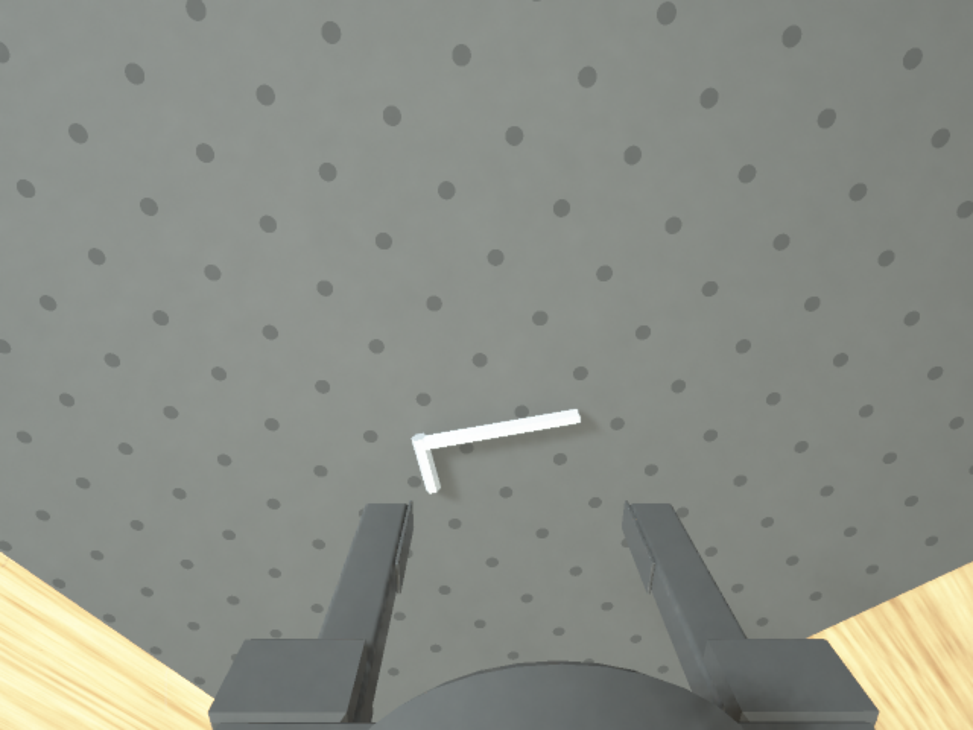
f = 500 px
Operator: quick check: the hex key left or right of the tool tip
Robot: left
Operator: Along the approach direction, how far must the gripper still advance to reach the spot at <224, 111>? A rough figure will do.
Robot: about 0.05 m
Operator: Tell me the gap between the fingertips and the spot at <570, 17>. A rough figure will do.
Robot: about 0.14 m
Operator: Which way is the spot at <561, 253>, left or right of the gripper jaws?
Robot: right
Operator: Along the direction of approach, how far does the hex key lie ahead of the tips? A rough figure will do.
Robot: about 0.05 m
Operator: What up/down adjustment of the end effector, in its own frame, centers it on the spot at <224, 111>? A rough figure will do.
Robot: up: 0.11 m
